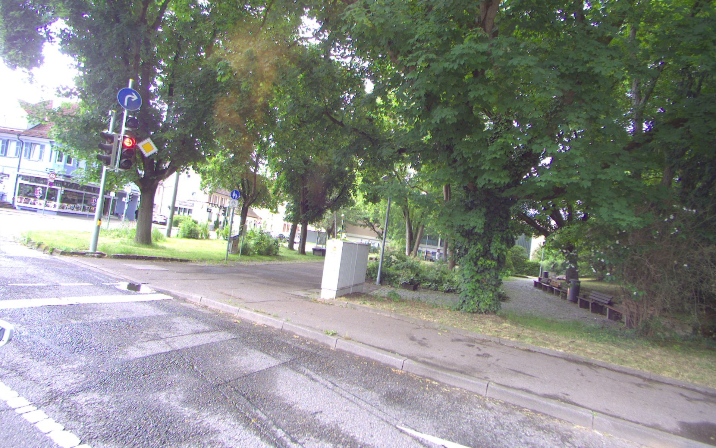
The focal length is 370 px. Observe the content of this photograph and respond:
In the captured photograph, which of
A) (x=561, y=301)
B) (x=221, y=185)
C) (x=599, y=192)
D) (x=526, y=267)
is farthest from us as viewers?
(x=526, y=267)

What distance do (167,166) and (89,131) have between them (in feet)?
9.03

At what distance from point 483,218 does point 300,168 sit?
597 inches

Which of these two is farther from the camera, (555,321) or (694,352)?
(555,321)

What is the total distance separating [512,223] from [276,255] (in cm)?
1699

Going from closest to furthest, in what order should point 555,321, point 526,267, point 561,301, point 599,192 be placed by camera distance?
point 599,192 < point 555,321 < point 561,301 < point 526,267

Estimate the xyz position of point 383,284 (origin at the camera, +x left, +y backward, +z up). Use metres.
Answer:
(-0.96, -14.46, -1.91)

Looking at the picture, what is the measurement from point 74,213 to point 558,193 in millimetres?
45543

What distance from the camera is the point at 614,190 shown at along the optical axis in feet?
21.8

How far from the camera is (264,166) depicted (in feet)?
98.9

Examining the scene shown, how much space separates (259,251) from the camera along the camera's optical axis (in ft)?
68.8

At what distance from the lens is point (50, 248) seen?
10080mm

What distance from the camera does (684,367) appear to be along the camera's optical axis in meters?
6.07

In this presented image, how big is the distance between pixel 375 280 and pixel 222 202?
180 ft

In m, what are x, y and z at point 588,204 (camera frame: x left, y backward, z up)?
(-4.00, -6.43, 0.49)

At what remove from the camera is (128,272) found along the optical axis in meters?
8.82

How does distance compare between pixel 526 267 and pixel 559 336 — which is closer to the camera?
pixel 559 336

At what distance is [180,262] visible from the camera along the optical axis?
13.0 metres

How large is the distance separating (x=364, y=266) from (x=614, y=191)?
233 inches

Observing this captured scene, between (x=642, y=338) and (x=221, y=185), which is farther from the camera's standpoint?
(x=221, y=185)

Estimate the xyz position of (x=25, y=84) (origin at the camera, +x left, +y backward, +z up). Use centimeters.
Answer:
(1241, -1368, 536)

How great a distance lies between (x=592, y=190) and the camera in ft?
20.5

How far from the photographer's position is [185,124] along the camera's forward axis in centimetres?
1217
